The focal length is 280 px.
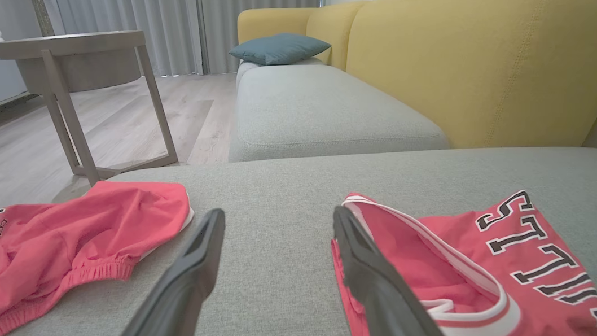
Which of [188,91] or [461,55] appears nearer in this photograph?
[461,55]

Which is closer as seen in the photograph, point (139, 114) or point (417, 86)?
point (417, 86)

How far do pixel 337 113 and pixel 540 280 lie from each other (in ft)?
1.992

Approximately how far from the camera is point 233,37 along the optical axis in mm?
3451

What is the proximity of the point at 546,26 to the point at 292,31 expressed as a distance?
7.941 feet

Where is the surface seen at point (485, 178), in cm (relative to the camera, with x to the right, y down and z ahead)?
(27.3, 1.5, 41.7)

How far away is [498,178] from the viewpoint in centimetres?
41.4

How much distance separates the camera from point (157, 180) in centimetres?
43.3

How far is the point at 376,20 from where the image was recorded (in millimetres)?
1260

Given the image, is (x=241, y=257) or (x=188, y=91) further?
(x=188, y=91)

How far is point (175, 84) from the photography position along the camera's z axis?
9.777ft

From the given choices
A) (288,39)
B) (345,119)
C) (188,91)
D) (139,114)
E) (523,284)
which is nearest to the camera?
(523,284)

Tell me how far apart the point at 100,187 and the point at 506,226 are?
43.7 cm

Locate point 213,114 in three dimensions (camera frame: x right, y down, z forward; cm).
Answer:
(-61.8, -38.9, 199.9)

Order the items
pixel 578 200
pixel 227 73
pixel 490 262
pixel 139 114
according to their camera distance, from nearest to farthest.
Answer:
pixel 490 262 < pixel 578 200 < pixel 139 114 < pixel 227 73

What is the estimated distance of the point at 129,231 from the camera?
27.3 centimetres

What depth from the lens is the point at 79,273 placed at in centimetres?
21.8

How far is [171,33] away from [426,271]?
12.711 ft

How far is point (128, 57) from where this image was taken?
93.5 cm

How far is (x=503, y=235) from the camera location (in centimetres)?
25.1

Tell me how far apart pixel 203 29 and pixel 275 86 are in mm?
2869

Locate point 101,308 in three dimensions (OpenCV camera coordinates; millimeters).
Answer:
(-174, 124, 218)

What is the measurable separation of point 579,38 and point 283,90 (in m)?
0.744
